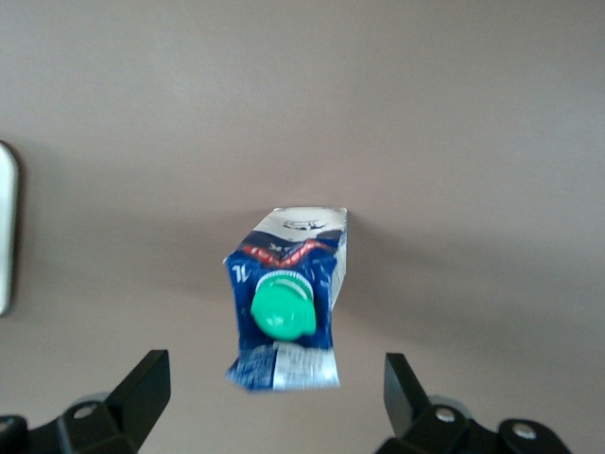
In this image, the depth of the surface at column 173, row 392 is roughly 0.442 m.
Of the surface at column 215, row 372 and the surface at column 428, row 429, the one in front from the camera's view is the surface at column 428, row 429.
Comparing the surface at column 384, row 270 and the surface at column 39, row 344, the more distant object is the surface at column 39, row 344.
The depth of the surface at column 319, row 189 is 0.371 m.
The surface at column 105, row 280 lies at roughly 0.421 m from the camera.
